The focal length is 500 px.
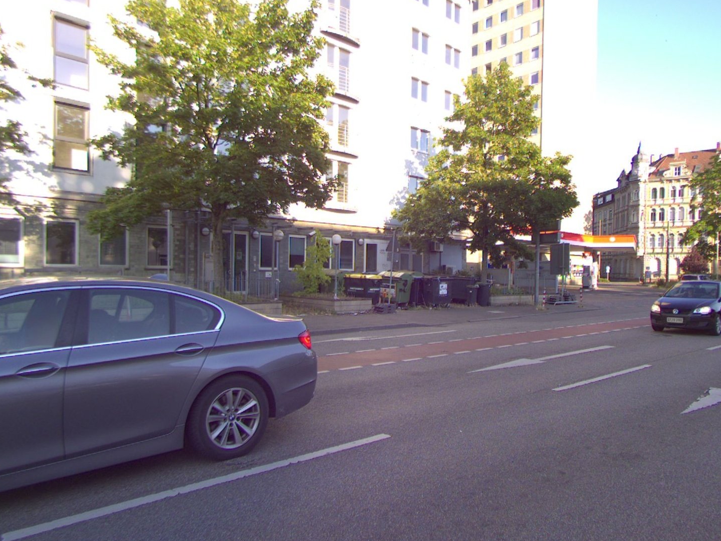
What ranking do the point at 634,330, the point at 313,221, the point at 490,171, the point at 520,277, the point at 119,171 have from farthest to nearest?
the point at 520,277 > the point at 313,221 > the point at 490,171 > the point at 119,171 > the point at 634,330

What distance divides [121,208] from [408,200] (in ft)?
51.4

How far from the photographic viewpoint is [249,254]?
72.2ft

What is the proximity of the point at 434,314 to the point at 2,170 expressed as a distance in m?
15.1

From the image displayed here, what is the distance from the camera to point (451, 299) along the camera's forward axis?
2362cm

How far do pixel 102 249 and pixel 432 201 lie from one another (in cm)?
1332

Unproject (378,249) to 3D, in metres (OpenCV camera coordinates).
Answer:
(1.00, -1.08, 26.95)

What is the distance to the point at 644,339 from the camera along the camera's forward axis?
1139 cm

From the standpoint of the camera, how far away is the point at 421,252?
78.8 feet

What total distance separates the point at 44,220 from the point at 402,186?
17319mm

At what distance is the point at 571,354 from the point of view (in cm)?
929

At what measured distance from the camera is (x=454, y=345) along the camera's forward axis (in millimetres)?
10706

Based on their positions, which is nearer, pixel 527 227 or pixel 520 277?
pixel 527 227

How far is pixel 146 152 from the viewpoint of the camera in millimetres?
14164

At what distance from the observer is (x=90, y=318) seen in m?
3.55

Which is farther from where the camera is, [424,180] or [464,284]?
[424,180]

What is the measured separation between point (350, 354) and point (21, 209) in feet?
44.0

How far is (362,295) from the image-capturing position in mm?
18982

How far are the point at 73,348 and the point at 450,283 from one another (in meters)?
18.5

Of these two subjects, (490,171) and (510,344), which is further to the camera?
(490,171)

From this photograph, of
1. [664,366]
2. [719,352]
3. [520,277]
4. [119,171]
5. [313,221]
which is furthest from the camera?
[520,277]

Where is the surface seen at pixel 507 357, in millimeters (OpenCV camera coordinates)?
(2721, 1544, 9033)

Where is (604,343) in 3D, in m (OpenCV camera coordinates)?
(5.38, 1.55, 10.69)
